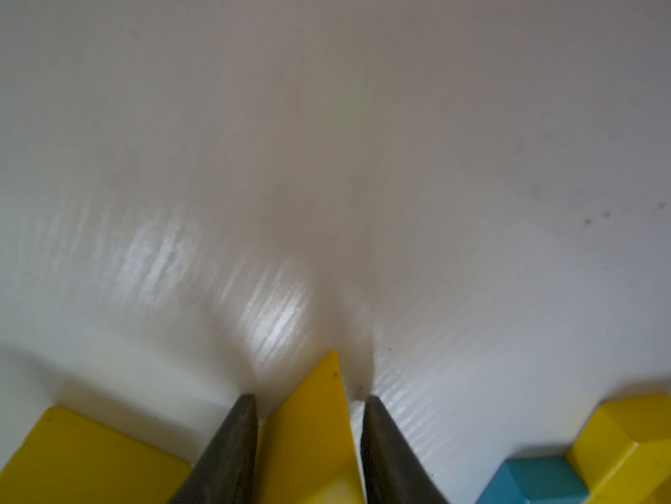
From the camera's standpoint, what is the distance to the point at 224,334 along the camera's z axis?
77 mm

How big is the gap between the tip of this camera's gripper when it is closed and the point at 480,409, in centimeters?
6.7

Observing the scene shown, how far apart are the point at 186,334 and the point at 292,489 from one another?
0.05 meters

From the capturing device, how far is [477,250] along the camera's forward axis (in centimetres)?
7.7

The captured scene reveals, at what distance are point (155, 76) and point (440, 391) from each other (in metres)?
0.12

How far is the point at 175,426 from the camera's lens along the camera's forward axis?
0.09m

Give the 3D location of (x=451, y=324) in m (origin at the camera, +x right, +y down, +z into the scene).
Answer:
(0.034, 0.020, 0.088)

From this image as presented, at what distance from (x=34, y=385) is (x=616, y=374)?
7.75 inches

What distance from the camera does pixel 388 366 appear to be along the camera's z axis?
0.307 ft

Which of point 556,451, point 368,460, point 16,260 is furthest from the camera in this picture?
point 556,451

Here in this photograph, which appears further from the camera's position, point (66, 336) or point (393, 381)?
point (393, 381)

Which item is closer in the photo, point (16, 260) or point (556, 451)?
point (16, 260)

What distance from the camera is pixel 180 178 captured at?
56 millimetres

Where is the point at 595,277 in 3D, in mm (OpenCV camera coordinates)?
(74, 7, 88)

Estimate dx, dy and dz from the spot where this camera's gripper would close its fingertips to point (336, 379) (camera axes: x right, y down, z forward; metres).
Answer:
(0.009, -0.017, -0.017)

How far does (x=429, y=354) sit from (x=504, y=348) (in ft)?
0.08

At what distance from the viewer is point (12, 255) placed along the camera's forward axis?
57mm

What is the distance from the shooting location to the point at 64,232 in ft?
0.19

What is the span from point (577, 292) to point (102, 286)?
13.0 cm

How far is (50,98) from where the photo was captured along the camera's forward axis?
0.149 feet

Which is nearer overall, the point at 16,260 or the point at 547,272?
the point at 16,260

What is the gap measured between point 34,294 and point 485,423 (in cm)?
15.5

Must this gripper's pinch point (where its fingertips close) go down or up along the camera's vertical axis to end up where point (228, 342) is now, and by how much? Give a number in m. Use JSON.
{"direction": "up", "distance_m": 0.025}

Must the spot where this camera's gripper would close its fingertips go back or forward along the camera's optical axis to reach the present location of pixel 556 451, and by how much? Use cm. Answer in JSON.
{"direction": "forward", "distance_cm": 4.5}

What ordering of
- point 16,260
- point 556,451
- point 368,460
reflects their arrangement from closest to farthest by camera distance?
point 16,260, point 368,460, point 556,451

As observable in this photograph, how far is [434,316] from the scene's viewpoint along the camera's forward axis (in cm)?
8.6

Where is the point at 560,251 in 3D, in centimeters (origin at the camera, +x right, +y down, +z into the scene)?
(5.9, 0.0, 8.1)
